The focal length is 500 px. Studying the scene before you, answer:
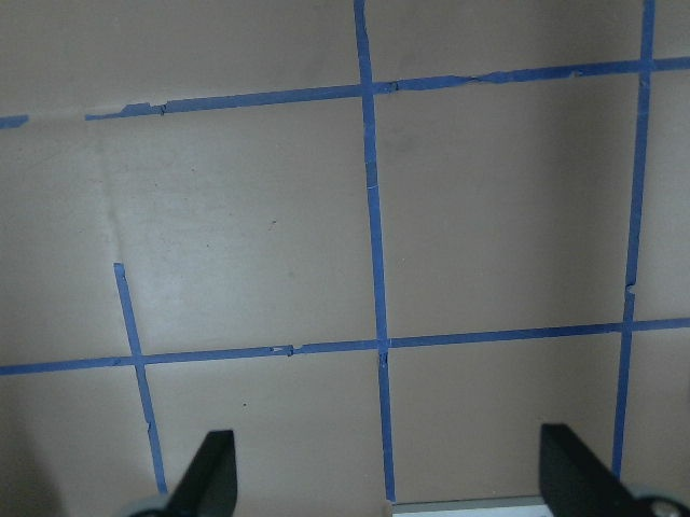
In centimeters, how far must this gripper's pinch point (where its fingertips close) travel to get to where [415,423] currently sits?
37.9

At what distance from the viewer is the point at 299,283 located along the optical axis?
0.48 metres

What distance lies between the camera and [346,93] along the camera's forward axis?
43.5 centimetres

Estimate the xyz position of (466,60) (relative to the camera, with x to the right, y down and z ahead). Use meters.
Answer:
(0.101, -0.169, 0.427)

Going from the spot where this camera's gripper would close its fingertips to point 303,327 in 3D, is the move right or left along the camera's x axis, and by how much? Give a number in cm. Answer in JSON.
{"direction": "left", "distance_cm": 5.5}

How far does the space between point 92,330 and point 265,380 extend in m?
0.18

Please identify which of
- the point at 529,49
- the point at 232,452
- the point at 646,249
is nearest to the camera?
the point at 232,452

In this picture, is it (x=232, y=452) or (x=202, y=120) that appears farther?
(x=202, y=120)

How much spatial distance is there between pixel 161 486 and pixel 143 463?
3.2 centimetres

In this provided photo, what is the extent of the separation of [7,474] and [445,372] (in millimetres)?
486

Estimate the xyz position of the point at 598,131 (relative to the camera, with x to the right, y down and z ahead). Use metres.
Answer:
(0.221, -0.111, 0.440)

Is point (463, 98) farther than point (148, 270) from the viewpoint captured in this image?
No

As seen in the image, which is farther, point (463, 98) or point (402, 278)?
point (402, 278)

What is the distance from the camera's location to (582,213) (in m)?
0.46

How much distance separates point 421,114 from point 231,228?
0.20m

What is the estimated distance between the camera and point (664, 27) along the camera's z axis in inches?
16.43

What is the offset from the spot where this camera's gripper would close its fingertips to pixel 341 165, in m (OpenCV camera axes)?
(-0.017, -0.142, 0.291)

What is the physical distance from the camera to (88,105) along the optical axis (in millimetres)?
441

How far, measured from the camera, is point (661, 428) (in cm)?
51.5

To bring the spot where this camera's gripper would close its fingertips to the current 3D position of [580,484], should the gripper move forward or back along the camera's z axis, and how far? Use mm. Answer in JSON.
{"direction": "back", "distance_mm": 41}

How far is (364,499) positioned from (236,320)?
0.796 feet

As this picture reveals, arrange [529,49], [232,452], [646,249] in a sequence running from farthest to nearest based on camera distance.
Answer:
[646,249] → [529,49] → [232,452]

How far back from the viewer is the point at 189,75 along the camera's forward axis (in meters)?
0.43

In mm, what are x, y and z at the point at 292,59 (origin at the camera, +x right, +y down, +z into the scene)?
(-47, -170, 428)

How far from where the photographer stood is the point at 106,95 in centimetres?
43.8

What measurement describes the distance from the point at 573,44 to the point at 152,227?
1.328ft

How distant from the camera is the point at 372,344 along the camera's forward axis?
1.624 feet
